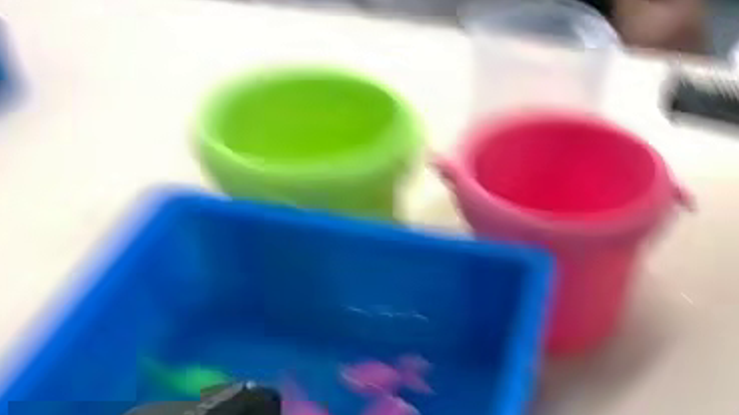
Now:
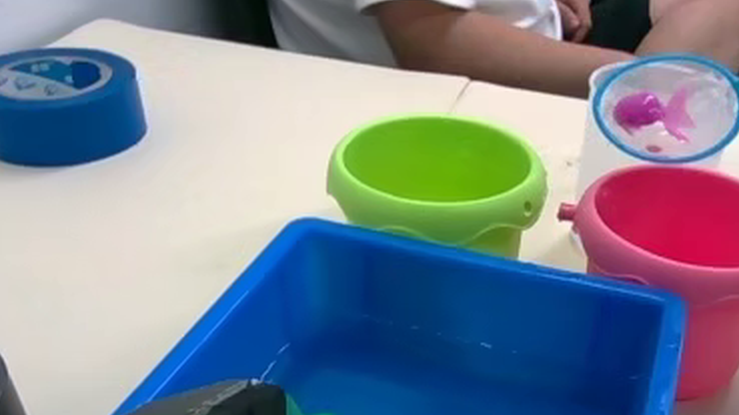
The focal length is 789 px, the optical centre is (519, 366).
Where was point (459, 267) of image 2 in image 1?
[327, 233]
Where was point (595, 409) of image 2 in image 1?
[476, 366]
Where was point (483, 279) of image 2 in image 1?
[353, 244]
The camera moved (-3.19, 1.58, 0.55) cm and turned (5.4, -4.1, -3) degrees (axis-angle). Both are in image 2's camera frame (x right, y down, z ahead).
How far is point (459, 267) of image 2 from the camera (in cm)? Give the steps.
Match in image 1: (327, 233)
Lens distortion: small
Without the rotation = (327, 233) rotated by (-5.4, 4.1, 3) degrees = (393, 302)
Shift in x = 393 - 459 = -66 px
Pixels from centre = 393 - 519 = -126 px
Depth = (focal length * move right - pixels from centre * move ahead) / shift = (789 * (-3.19) - (-126) * 0.55) / (-66) = (-2516.91 - (-69.3)) / (-66) = -2447.61 / (-66) = 37.1 cm
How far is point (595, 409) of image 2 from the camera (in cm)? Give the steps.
Match in image 1: (476, 366)
Lens distortion: small
Without the rotation = (476, 366) rotated by (-5.4, 4.1, 3) degrees = (531, 440)
Shift in x = 531 - 595 = -64 px
Pixels from centre = 531 - 519 = 12 px
Depth = (focal length * move right - pixels from centre * move ahead) / shift = (789 * (-3.19) - 12 * 0.55) / (-64) = (-2516.91 - 6.6) / (-64) = -2523.51 / (-64) = 39.4 cm
